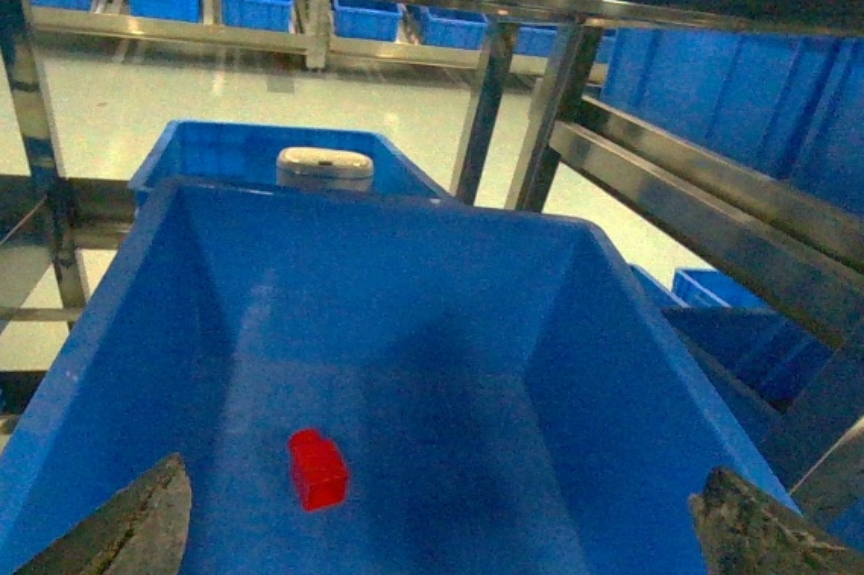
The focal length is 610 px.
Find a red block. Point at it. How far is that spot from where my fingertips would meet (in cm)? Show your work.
Where the fingertips would meet: at (443, 479), depth ~ 10.1 cm
Red block: at (319, 471), depth ~ 44.6 cm
Forward = object depth - fingertip depth = 44.6 - 10.1 = 34.5 cm
Right of the fingertips ~ -6.0 cm
Down from the fingertips ~ 7.2 cm
Total distance = sqrt(forward**2 + right**2 + down**2) = sqrt(34.5**2 + (-6.0)**2 + 7.2**2) = 35.8 cm
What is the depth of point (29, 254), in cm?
81.3
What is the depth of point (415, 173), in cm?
80.9
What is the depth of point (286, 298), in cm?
54.5
